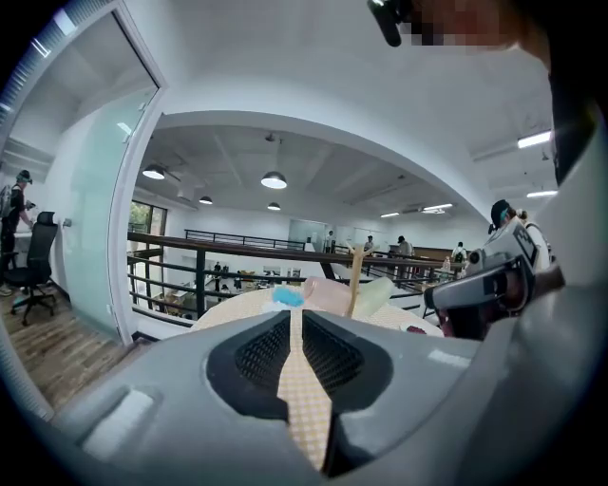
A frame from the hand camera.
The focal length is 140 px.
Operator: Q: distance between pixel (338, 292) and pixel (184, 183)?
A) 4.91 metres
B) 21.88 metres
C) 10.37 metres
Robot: A
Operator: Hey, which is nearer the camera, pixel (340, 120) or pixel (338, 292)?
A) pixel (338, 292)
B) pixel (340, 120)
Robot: A
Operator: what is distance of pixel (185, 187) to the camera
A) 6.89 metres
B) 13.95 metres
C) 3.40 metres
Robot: C
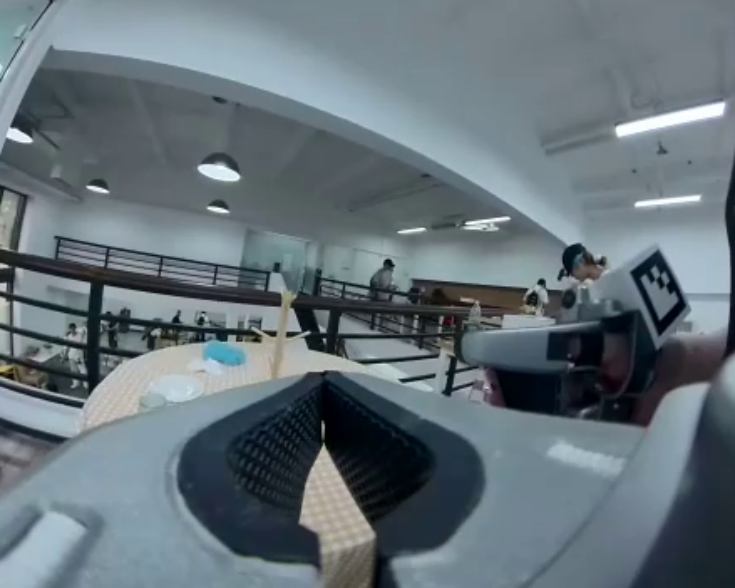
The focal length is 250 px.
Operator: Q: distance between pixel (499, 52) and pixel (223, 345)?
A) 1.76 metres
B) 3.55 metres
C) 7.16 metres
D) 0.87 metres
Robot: B
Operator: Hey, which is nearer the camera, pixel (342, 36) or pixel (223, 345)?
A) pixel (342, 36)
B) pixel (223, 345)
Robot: B
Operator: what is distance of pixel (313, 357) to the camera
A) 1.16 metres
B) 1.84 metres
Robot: A
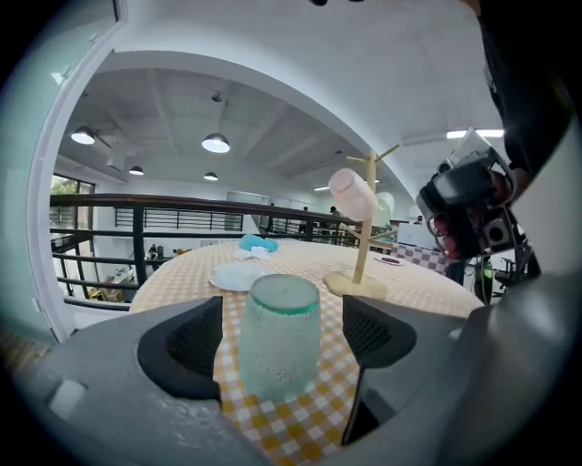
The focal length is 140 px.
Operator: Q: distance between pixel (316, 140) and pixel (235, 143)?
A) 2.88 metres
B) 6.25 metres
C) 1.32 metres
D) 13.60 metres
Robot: A
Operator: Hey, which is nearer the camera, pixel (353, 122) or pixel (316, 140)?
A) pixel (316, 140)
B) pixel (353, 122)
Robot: B
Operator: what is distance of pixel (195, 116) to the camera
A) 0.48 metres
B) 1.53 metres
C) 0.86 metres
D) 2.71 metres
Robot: D
